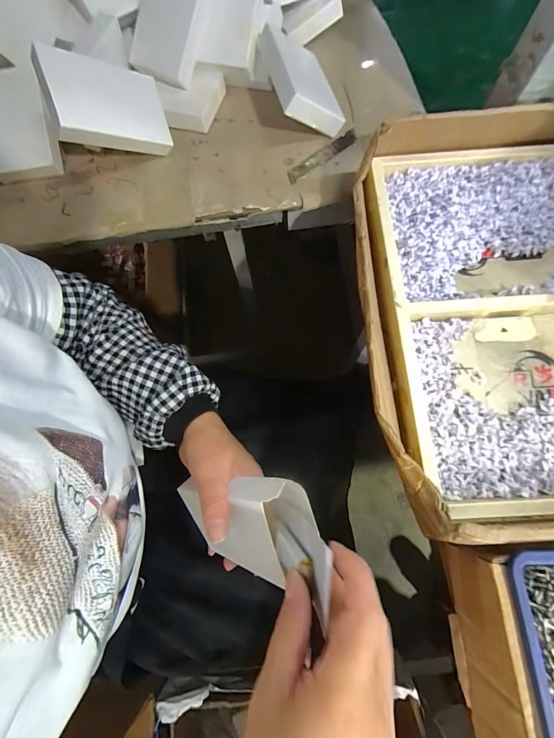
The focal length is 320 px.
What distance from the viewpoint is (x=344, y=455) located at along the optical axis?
1027mm

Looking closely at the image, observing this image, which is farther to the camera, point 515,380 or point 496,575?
point 515,380

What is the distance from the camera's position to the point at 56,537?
0.181 m

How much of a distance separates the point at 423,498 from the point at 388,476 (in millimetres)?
802

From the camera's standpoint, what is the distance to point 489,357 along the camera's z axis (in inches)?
10.77

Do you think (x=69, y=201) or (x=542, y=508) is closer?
(x=542, y=508)

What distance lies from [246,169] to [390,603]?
106.3 cm

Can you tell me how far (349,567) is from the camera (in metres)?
0.171

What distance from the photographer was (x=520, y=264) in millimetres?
296

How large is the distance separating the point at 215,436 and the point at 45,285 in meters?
0.188

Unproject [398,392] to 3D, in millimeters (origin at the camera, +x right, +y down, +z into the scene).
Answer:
(102, 20, 269)

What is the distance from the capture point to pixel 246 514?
0.234m

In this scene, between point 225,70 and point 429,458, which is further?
point 225,70

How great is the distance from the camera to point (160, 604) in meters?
0.325

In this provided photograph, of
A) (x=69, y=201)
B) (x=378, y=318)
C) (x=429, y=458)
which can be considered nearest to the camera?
(x=429, y=458)

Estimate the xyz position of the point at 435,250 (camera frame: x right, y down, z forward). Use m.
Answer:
(0.141, -0.106, 0.285)

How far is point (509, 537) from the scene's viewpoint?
19.4 cm

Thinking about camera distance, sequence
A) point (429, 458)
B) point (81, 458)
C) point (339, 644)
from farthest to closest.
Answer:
point (429, 458) > point (81, 458) > point (339, 644)

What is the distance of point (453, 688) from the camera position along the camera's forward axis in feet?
2.315

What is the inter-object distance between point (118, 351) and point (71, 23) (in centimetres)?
41.0

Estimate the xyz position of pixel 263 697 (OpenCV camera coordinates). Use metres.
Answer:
(-0.006, 0.159, 0.154)

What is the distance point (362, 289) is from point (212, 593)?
1.179ft

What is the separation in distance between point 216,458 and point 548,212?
376 millimetres
